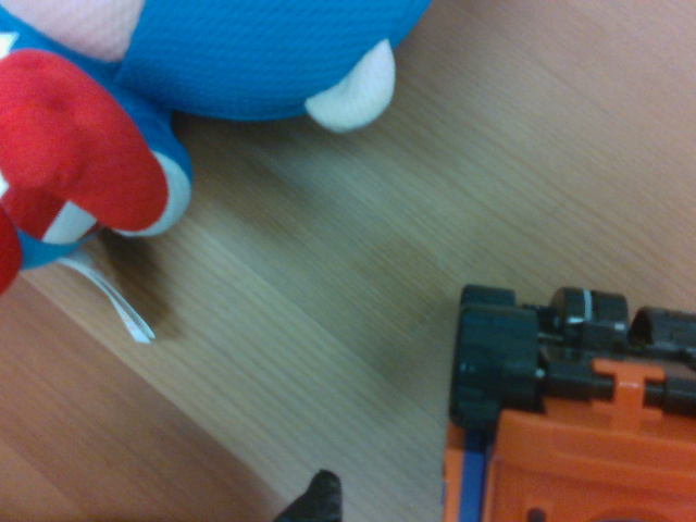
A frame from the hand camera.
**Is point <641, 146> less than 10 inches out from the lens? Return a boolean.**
true

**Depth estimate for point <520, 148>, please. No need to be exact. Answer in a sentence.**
In camera coordinates, point <520, 148> has a depth of 6 inches.

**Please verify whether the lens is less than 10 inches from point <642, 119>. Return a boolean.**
true

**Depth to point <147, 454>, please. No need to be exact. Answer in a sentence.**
The camera sees point <147, 454> at a depth of 7 inches.

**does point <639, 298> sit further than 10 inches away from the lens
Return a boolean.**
false

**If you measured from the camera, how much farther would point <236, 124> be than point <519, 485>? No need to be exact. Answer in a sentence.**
Along the optical axis, point <236, 124> is offset behind point <519, 485> by 3 inches.

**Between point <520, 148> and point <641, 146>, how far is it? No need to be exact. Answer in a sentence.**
The vector from point <641, 146> to point <520, 148> has a length of 1 inch.

